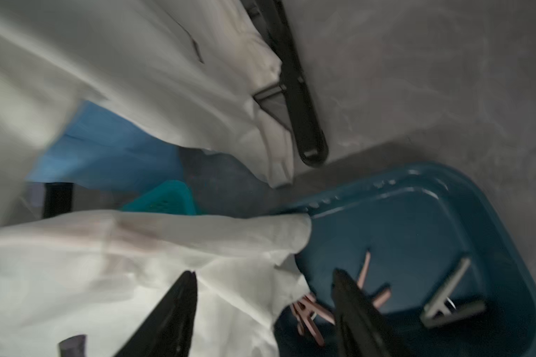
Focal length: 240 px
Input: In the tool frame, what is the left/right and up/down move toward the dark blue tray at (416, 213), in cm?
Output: right 18.3 cm, down 9.8 cm
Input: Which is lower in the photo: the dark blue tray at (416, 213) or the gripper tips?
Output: the gripper tips
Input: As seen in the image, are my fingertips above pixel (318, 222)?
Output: no
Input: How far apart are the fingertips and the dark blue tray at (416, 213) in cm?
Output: approx 25.8 cm
